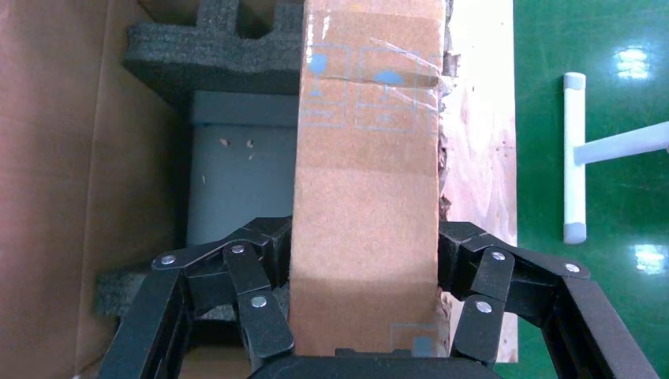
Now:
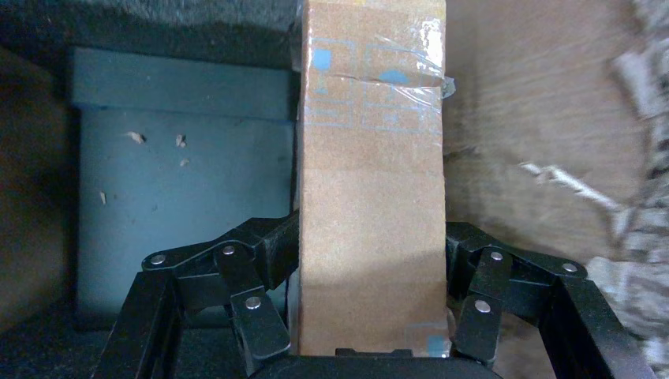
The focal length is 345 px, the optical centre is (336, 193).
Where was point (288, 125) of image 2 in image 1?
hidden
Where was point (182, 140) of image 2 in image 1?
[251, 143]
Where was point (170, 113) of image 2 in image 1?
[244, 126]
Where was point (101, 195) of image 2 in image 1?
[202, 177]
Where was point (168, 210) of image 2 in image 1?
[241, 188]
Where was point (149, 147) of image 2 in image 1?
[231, 148]
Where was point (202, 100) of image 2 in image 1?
[264, 117]
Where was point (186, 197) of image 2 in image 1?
[253, 179]
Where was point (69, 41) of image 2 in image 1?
[193, 86]
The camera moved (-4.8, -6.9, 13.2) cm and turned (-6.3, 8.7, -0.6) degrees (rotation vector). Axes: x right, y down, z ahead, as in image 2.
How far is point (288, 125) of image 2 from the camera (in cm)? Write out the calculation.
Same point in image 1: hidden, so can't triangulate
Depth ~ 29.1 cm
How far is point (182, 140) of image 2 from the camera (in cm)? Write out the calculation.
Same point in image 1: (251, 143)
Lens distortion: small
With the camera's turn undone = (251, 143) rotated by (6.3, -8.7, 0.6) degrees = (191, 98)
Parallax in y = 98 - 140 = -42 px
Pixels from centre = 98 - 193 = -95 px
Depth = (focal length * move down - pixels from centre * move ahead) / parallax = (345 * (-6.9) - (-95) * 13.2) / (-42) = (-2380.5 - (-1254)) / (-42) = -1126.5 / (-42) = 26.8 cm
